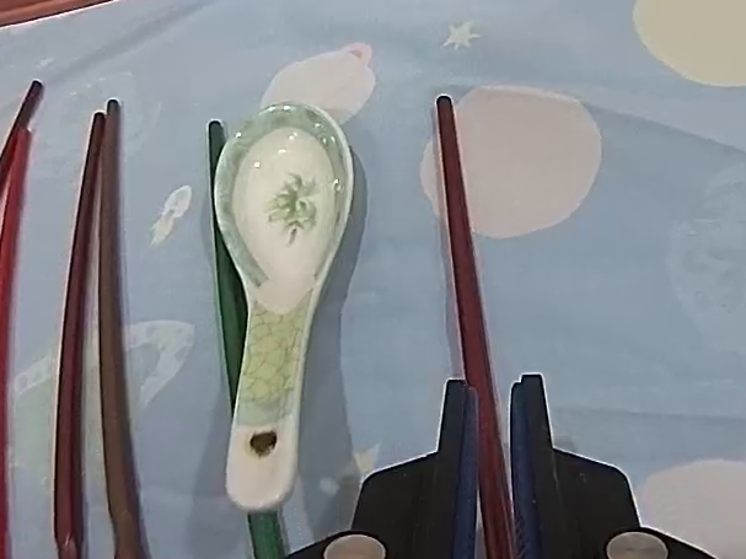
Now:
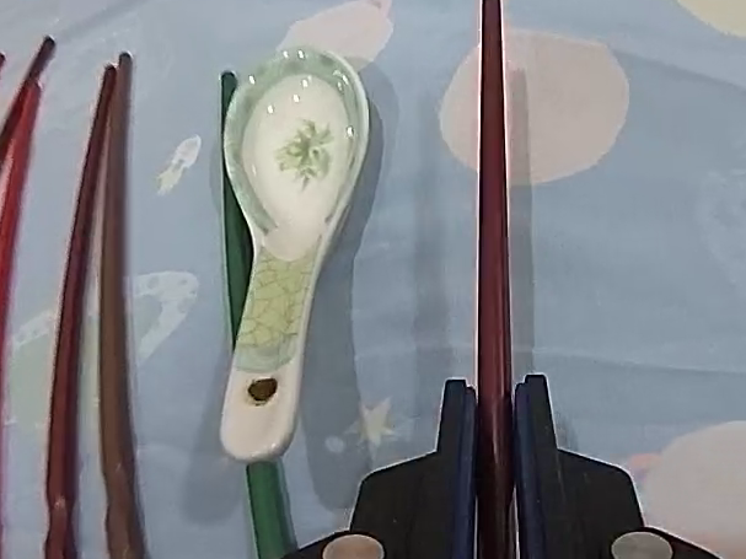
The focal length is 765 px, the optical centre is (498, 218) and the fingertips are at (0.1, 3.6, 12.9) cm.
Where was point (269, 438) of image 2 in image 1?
[271, 490]
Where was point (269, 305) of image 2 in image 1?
[265, 359]
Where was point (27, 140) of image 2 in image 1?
[20, 185]
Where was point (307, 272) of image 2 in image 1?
[300, 326]
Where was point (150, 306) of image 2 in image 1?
[148, 354]
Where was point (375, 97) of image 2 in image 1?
[359, 150]
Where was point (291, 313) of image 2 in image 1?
[287, 368]
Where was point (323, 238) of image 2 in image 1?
[313, 292]
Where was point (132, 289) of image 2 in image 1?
[130, 337]
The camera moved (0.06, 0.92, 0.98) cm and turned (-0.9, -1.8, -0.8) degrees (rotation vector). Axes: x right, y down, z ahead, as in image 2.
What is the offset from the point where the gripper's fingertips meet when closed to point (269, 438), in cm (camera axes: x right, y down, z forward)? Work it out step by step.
Match in image 1: (271, 490)
Lens distortion: too large to triangulate
Depth ≈ 11.4 cm
Right of the camera ≈ -3.6 cm
Down from the camera ≈ 3.5 cm
Offset = (right, down, depth) - fingertips = (-3.6, 3.5, 11.4) - (0.1, 3.6, 12.9) = (-3.7, -0.1, -1.5) cm
Would the fingertips close on that exact spot? maybe
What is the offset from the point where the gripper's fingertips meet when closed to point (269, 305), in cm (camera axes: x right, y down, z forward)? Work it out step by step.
Match in image 1: (265, 359)
Lens distortion: too large to triangulate
Depth ≈ 14.2 cm
Right of the camera ≈ -4.4 cm
Down from the camera ≈ 1.7 cm
Offset = (right, down, depth) - fingertips = (-4.4, 1.7, 14.2) - (0.1, 3.6, 12.9) = (-4.5, -1.9, 1.3) cm
Would the fingertips close on that exact spot? no
